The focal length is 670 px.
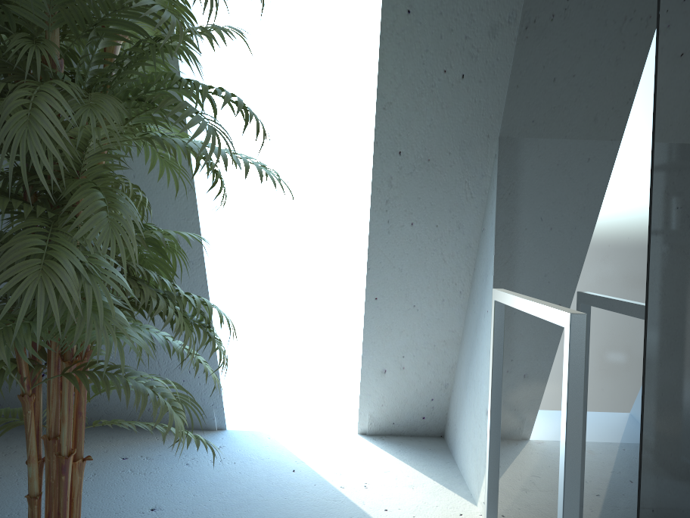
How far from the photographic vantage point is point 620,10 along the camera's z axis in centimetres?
131

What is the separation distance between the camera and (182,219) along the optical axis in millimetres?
2623

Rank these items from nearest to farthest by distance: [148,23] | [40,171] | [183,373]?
1. [40,171]
2. [148,23]
3. [183,373]

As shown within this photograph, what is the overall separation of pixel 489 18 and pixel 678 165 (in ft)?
2.89

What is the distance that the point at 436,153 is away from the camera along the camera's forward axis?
242 centimetres

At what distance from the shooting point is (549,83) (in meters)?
1.77

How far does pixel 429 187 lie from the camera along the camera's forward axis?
2.51 meters

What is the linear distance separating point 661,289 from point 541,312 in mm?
1274

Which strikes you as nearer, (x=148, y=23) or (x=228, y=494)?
(x=148, y=23)

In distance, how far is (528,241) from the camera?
75.9 inches

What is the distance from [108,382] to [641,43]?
1.25m

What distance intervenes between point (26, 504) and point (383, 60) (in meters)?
1.99

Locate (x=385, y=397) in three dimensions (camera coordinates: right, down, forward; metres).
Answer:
(0.20, 0.67, 3.24)

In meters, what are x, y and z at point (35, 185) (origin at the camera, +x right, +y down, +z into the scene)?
(-0.70, -0.17, 1.53)

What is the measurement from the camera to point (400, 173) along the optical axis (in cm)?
247

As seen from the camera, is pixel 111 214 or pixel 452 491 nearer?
pixel 111 214

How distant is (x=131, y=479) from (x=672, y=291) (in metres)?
2.18

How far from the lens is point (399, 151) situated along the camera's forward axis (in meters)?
2.42

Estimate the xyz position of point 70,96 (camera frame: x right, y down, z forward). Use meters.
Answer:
(-0.51, -0.30, 1.25)

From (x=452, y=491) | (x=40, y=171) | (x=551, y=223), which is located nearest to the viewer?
(x=40, y=171)

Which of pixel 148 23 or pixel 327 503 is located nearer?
pixel 148 23

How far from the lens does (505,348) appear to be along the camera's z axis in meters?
2.16

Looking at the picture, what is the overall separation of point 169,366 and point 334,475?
0.94 metres
